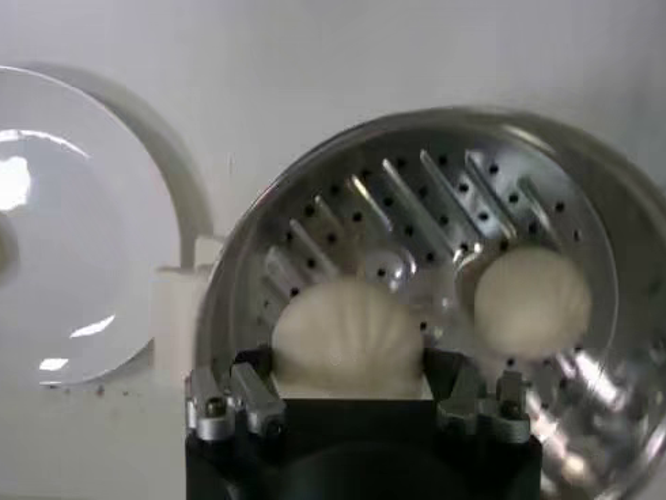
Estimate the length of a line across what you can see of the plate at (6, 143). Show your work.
True size ≈ 31.9 cm
Opposite edges: (33, 72), (33, 381)
Size in pixels = 381 − 72 = 309 px
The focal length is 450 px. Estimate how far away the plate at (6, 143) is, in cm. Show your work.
Depth = focal length × true size / size in pixels = 450 × 31.9 / 309 = 46.5 cm
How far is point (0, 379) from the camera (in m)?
0.502
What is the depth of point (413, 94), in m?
0.427
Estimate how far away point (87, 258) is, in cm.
46.2
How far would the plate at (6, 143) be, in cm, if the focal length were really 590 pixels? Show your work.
Depth = focal length × true size / size in pixels = 590 × 31.9 / 309 = 60.9 cm
